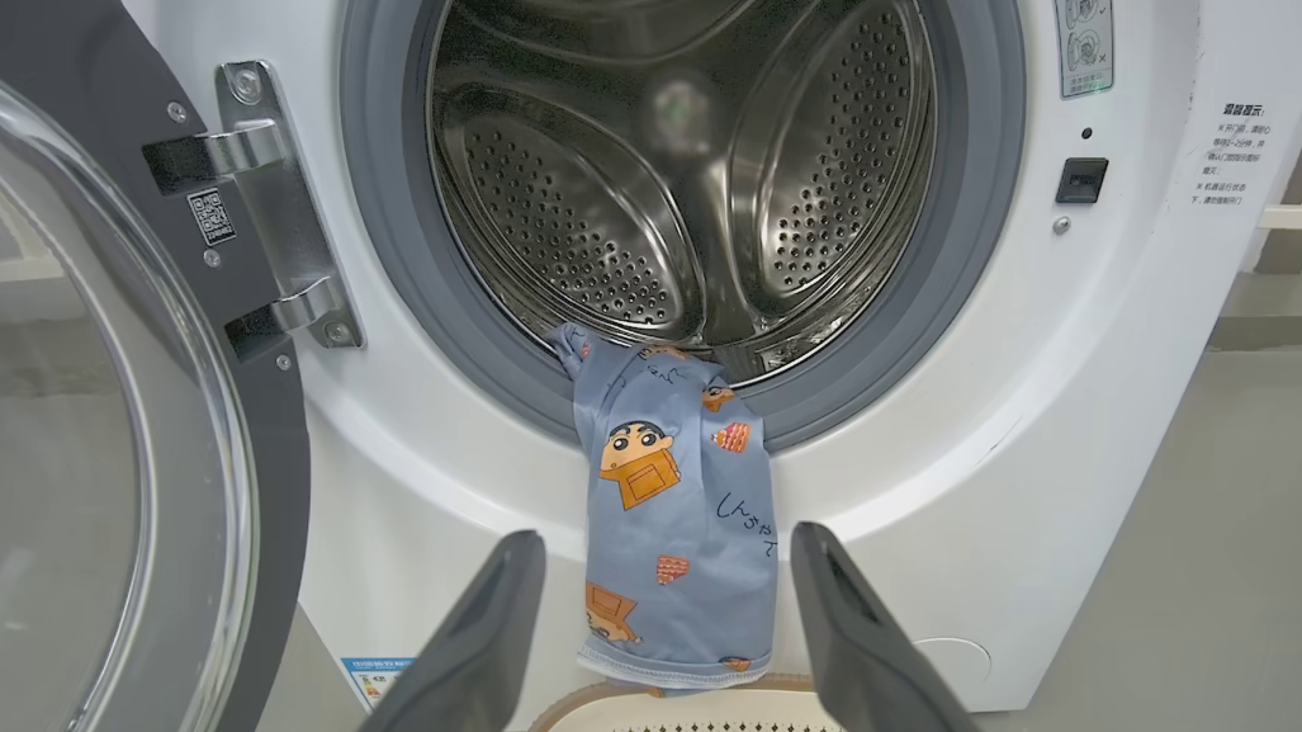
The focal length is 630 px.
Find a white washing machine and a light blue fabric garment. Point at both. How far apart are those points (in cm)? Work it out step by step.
White washing machine: at (937, 333), depth: about 34.9 cm
Light blue fabric garment: at (672, 438), depth: about 36.3 cm
Offset across the image: about 16.0 cm
Depth offset = 36.3 - 34.9 = 1.4 cm
Distance = sqrt(offset across the image^2 + depth offset^2) = sqrt(16.0^2 + 1.4^2) = 16.1 cm
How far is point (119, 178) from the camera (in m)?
0.207
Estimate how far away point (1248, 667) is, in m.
0.577
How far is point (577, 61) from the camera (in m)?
0.552
